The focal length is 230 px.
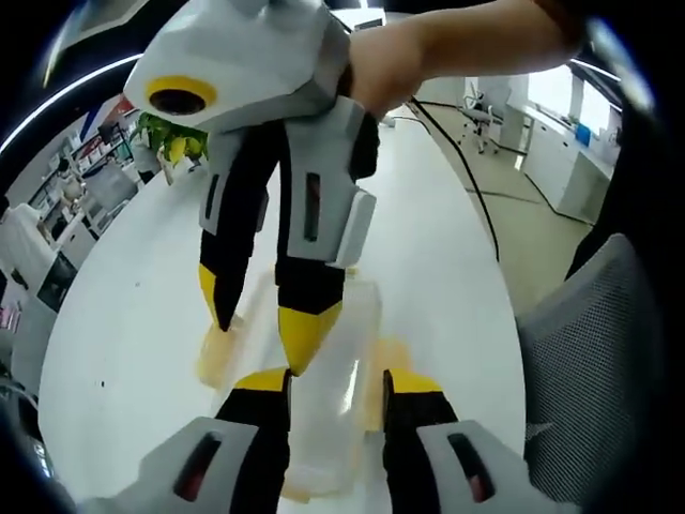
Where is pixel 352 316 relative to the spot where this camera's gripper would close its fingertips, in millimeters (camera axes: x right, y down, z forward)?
(18, 4, 114)

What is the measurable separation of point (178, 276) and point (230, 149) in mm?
303

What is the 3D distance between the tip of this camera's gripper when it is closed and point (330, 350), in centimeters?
9.9

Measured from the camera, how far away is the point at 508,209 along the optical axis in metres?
1.562

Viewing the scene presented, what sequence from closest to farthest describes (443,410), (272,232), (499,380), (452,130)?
(443,410) → (499,380) → (272,232) → (452,130)

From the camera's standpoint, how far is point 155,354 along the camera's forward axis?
0.220 meters

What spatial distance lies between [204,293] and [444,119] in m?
4.713

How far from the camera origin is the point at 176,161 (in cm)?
34.8

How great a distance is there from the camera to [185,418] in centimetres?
16.9

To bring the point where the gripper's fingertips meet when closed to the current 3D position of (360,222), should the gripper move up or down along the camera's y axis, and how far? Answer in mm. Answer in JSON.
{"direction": "up", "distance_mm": 68}

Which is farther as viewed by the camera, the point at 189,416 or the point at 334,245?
the point at 189,416

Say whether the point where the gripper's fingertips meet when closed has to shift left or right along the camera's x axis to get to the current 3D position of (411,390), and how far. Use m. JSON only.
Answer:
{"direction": "right", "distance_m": 0.033}

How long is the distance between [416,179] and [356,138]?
1.233ft

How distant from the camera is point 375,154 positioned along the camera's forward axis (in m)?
0.093

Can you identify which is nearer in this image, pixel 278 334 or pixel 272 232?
pixel 278 334

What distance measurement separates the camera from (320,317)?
0.098 m

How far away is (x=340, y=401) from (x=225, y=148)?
216mm

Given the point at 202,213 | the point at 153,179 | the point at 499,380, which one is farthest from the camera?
the point at 153,179

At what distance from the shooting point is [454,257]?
0.902 feet

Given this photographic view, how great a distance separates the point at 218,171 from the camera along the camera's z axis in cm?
10.6

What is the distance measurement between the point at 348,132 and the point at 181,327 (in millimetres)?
308

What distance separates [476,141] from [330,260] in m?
3.527

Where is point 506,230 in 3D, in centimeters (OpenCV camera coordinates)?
(132.5, -27.4, 140.8)

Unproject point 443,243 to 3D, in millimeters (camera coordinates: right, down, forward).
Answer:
(147, -31, 292)

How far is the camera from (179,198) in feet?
1.633

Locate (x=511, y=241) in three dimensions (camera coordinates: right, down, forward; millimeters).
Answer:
(1306, -183, 1343)

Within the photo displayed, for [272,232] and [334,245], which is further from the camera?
[272,232]
